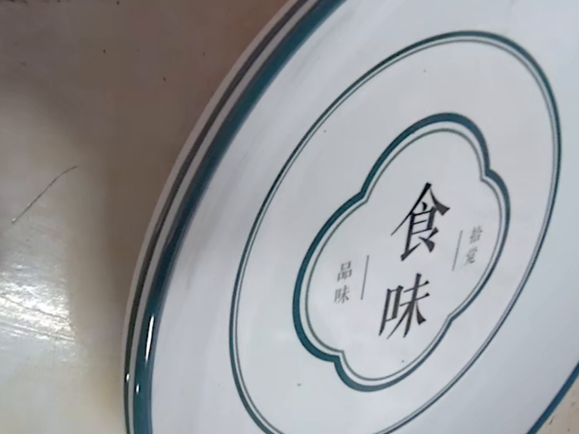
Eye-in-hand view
Input: For this photo, is the surface at (x=201, y=57) or the surface at (x=362, y=244) closer to the camera?
Output: the surface at (x=201, y=57)
Input: For this photo, is the surface at (x=355, y=427) or the surface at (x=487, y=18) closer to the camera?
Output: the surface at (x=487, y=18)
Input: What distance separates the surface at (x=94, y=205) from the camera?
Output: 12.5 cm
Input: How far is the surface at (x=115, y=143) from where the picture was taken?
Output: 12.2 cm
